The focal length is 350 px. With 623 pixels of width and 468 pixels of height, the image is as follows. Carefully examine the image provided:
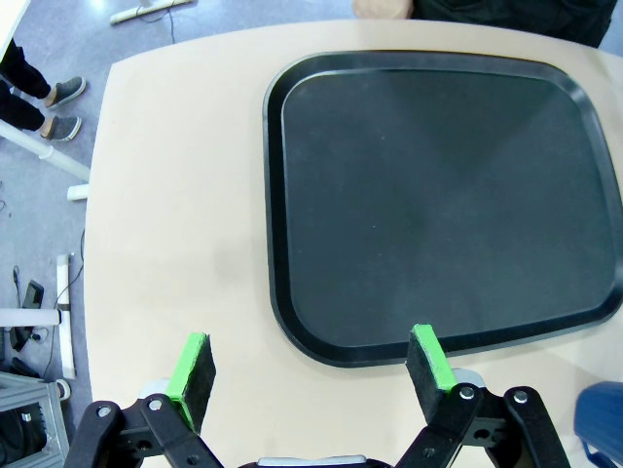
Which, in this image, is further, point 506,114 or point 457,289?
point 506,114

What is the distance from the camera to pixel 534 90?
0.939 ft

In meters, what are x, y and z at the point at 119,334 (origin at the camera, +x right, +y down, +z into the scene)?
(-0.168, 0.083, 0.270)

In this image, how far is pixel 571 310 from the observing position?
9.83 inches

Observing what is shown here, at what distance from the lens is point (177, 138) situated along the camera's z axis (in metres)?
0.297

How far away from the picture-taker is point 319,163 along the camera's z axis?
0.926 ft

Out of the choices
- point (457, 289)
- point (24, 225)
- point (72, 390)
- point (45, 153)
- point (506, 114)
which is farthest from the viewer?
point (24, 225)

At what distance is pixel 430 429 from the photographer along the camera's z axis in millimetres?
78

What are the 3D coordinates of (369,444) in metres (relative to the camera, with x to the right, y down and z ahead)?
(0.047, 0.163, 0.247)

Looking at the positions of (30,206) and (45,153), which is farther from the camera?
(30,206)

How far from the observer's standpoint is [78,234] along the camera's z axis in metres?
1.222

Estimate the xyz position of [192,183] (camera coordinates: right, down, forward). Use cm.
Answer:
(-10.2, -4.8, 28.9)

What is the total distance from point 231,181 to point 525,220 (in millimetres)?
255

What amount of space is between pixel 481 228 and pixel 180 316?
0.257 metres

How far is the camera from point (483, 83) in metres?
0.289

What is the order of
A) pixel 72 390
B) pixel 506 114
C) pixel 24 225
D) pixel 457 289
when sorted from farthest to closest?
pixel 24 225 → pixel 72 390 → pixel 506 114 → pixel 457 289

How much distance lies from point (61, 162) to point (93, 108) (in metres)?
0.602

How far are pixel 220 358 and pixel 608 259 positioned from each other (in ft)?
1.214

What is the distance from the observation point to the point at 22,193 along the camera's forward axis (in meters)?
1.280

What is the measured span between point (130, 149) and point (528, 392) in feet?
1.133

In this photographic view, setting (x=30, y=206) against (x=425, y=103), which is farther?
(x=30, y=206)

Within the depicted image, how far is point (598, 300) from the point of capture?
0.249m

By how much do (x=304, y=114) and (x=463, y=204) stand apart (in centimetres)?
15.5
